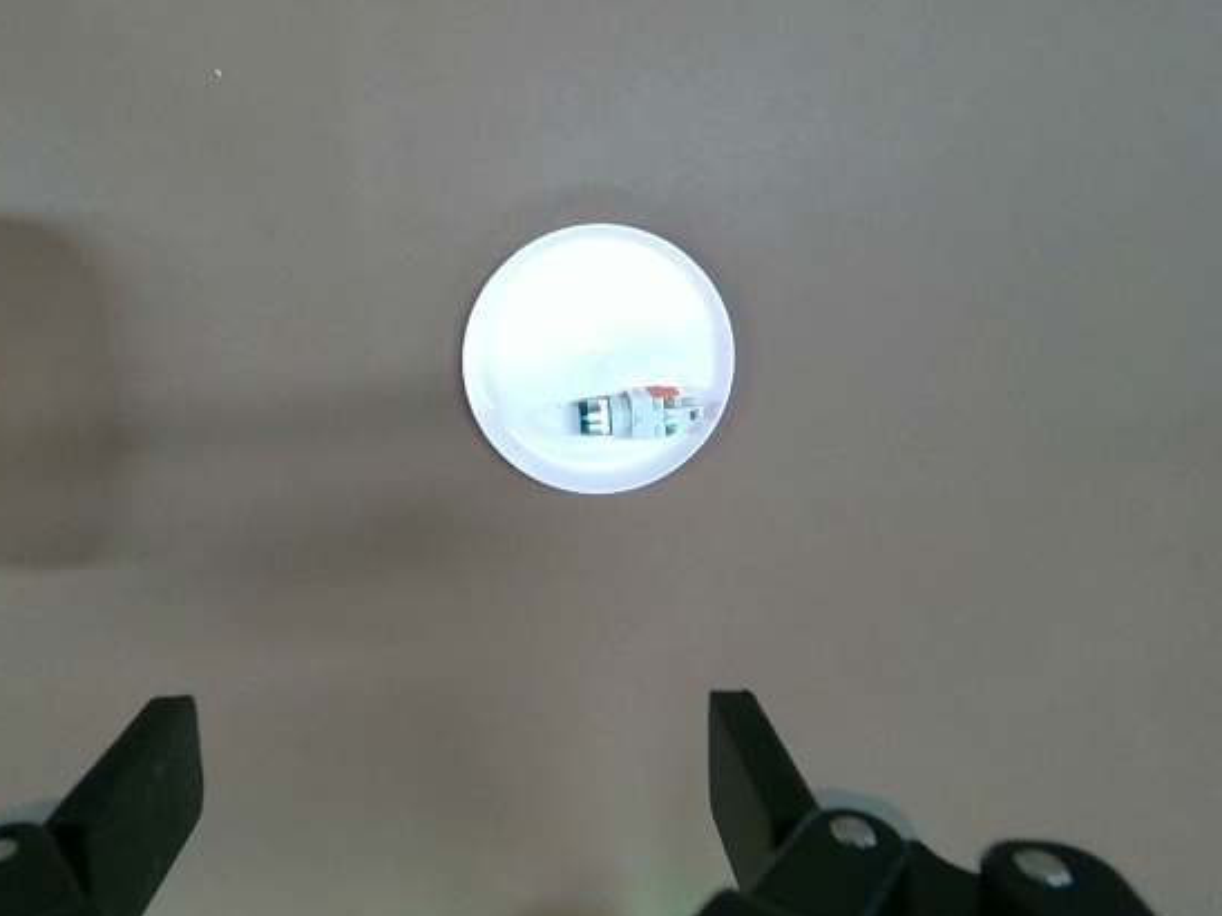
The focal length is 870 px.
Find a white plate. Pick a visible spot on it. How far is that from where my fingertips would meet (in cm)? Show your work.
Where the fingertips would meet: at (455, 709), depth ≈ 16.4 cm
White plate: at (599, 311), depth ≈ 59.6 cm
Ahead = object depth − fingertip depth = 59.6 − 16.4 = 43.2 cm
Right of the fingertips ≈ 7.1 cm
Down from the fingertips ≈ -11.7 cm
Straight-line distance = √(ahead² + right² + down²) = √(43.2² + 7.1² + (-11.7)²) = 45.3 cm
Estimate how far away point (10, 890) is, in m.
0.096
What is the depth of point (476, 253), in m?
0.595
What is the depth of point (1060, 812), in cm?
65.5
